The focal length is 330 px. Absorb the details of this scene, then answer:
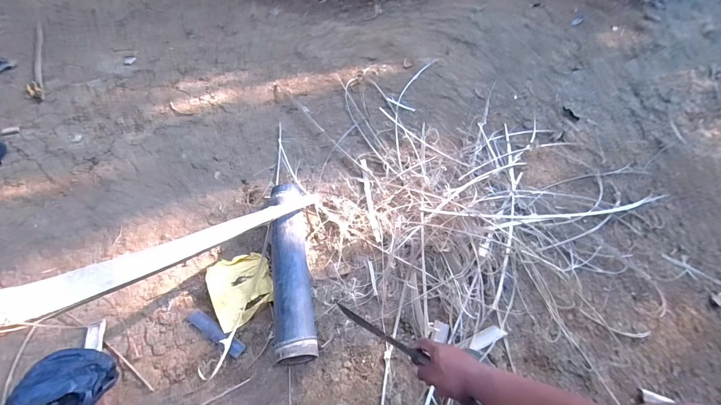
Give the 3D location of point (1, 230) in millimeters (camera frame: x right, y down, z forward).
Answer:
(-1043, 82, 949)

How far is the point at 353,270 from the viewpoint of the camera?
901 millimetres

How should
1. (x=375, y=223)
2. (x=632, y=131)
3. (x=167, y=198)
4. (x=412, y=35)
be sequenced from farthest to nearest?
(x=412, y=35) → (x=632, y=131) → (x=167, y=198) → (x=375, y=223)

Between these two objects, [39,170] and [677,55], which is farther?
[677,55]

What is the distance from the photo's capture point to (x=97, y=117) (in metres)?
1.29

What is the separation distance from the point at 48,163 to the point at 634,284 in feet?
6.16

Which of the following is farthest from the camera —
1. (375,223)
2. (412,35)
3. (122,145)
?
(412,35)

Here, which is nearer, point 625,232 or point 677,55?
point 625,232

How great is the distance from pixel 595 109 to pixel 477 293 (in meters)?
1.17

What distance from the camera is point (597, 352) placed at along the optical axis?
79.5 cm

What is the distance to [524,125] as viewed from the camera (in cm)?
134.3

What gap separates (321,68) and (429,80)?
0.51 m

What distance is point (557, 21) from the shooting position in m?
1.99

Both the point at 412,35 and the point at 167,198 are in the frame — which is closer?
the point at 167,198

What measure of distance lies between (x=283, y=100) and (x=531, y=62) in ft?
4.14

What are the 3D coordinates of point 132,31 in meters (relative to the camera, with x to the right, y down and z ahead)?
(-1.260, -0.943, 1.803)

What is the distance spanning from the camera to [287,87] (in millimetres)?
1433

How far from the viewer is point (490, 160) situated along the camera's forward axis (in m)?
1.13

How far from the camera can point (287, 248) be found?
83.6 centimetres

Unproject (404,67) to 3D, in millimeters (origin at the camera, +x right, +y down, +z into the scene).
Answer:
(215, -657, 1584)

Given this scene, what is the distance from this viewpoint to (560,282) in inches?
35.06

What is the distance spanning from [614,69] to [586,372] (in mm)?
1633

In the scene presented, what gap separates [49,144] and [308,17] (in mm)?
1460
